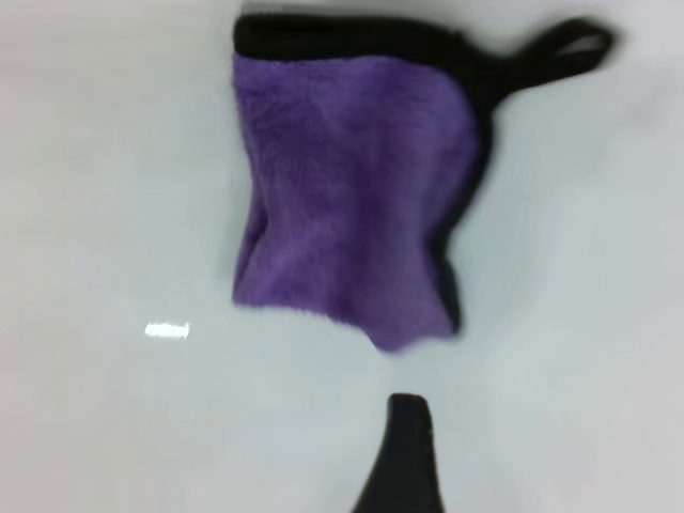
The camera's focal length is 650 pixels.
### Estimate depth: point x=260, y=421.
About 32.3 cm

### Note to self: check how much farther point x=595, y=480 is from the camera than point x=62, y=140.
About 12.2 cm

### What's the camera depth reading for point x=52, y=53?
About 22.6 cm

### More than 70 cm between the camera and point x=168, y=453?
No

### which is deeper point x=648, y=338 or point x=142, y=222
Point x=648, y=338

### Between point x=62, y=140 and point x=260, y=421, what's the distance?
About 16.1 cm

